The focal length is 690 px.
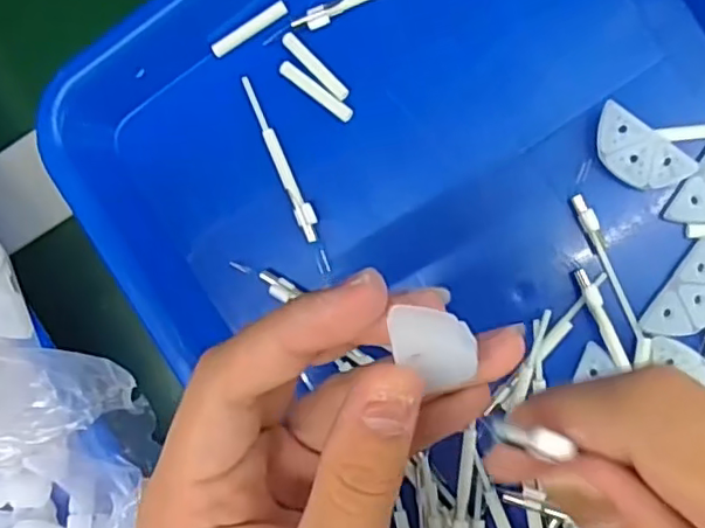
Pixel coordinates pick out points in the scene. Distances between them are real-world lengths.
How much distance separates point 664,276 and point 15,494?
0.27 m

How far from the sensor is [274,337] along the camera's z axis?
155 mm

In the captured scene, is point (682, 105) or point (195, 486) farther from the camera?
point (682, 105)

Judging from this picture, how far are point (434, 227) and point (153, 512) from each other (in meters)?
0.15

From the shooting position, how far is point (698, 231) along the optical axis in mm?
248

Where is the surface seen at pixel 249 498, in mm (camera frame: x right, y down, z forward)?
(-26, 60, 176)

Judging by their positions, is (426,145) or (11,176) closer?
(426,145)

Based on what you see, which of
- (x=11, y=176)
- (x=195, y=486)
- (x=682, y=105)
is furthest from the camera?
(x=11, y=176)

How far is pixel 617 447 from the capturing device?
5.21 inches

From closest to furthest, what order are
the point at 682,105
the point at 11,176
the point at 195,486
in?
the point at 195,486, the point at 682,105, the point at 11,176

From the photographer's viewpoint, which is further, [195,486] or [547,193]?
[547,193]

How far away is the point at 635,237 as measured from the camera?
25.5cm

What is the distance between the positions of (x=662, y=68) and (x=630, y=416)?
0.17m

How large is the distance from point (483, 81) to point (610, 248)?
8.0 cm

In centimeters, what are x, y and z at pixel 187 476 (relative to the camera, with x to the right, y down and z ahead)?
(-4.0, 5.1, 16.7)

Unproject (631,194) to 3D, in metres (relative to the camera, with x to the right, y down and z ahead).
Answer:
(0.104, -0.026, 0.254)

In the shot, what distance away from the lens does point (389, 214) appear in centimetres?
26.9

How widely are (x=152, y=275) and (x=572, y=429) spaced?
181 millimetres

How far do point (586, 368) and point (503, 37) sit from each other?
0.421 feet

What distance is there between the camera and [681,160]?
0.24m

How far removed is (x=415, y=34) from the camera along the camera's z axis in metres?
0.27

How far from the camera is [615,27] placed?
0.25m

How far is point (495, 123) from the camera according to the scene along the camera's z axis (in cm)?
26.1
